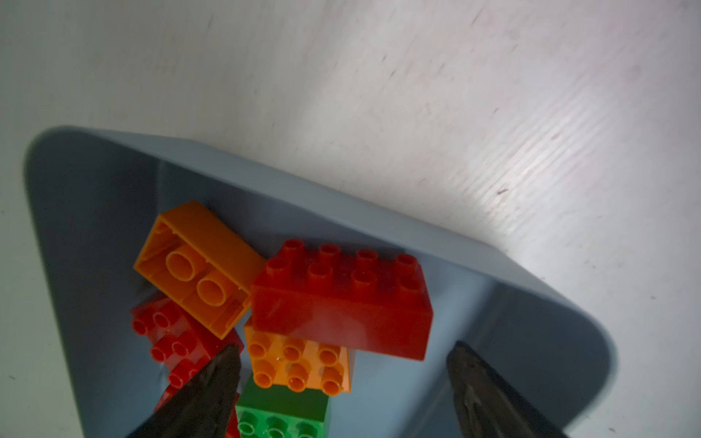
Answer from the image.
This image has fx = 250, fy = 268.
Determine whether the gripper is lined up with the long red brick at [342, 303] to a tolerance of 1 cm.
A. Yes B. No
B

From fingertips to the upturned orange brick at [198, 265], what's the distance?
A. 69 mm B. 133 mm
A

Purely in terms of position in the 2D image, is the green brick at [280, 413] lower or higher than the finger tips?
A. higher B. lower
B

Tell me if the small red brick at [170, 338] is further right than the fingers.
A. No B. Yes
A

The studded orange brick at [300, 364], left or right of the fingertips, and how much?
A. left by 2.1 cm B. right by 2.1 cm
A

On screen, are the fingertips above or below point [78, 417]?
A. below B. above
B

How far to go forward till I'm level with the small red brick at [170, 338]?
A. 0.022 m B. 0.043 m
A

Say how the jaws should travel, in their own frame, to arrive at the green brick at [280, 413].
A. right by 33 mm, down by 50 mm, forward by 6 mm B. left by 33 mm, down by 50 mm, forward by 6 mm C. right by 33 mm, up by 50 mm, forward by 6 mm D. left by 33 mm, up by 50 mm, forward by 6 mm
B

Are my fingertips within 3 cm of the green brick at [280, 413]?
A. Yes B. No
B

